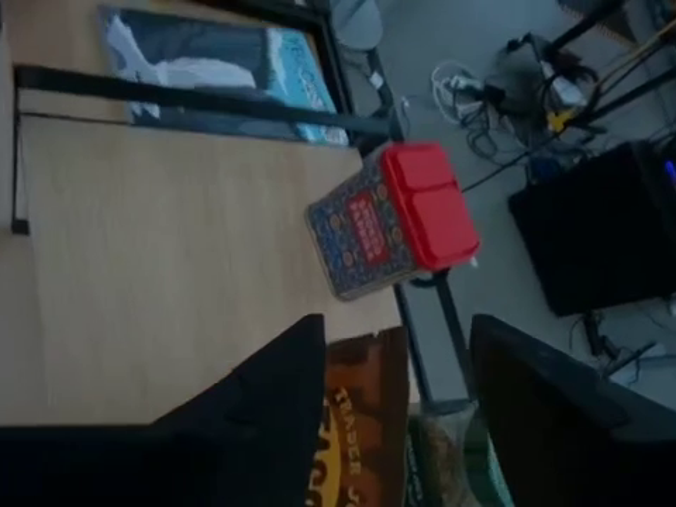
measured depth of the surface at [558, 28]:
3.133 m.
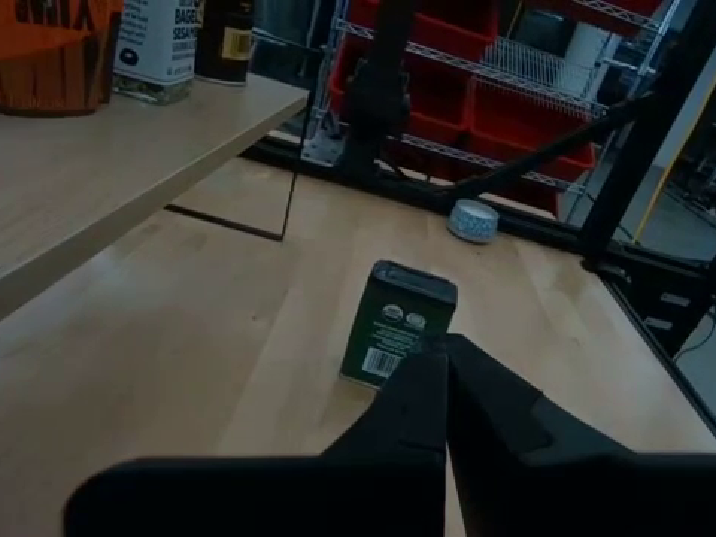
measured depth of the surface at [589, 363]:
0.438 m.
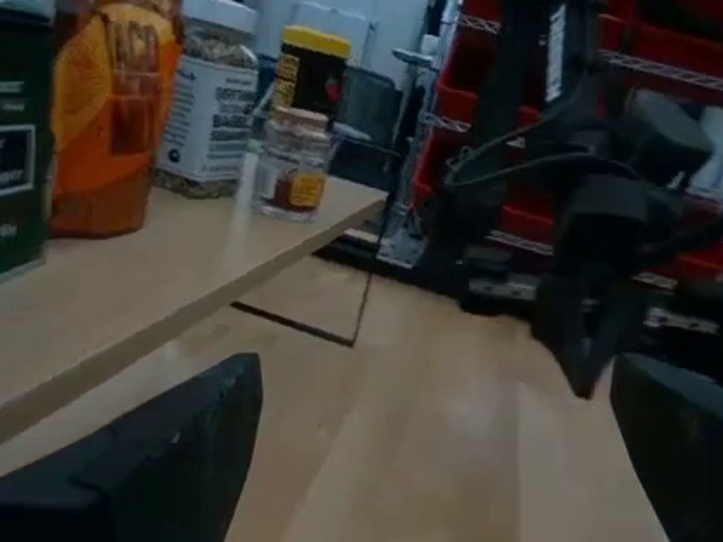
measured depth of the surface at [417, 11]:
3.674 m.
